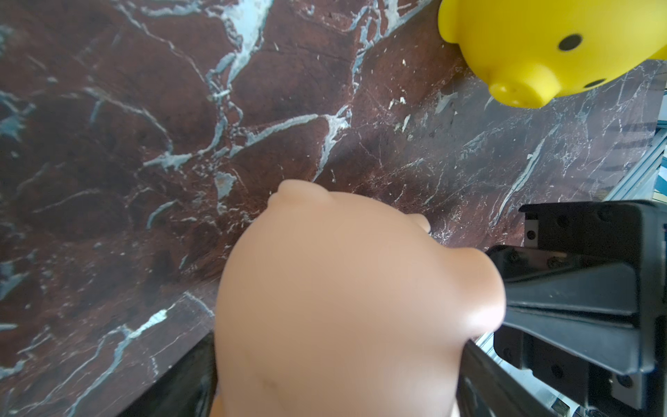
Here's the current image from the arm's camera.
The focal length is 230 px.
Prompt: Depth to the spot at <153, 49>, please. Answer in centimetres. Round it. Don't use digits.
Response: Ten centimetres.

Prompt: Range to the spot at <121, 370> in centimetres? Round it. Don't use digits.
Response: Thirteen centimetres.

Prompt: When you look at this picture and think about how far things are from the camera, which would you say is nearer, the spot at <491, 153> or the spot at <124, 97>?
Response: The spot at <124, 97>.

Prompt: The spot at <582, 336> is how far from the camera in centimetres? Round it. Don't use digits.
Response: Ten centimetres.

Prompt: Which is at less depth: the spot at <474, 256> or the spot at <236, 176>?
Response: The spot at <474, 256>.

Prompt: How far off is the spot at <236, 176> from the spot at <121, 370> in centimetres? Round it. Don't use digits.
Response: Twelve centimetres.

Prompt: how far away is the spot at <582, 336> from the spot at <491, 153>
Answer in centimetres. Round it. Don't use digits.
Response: Sixteen centimetres.

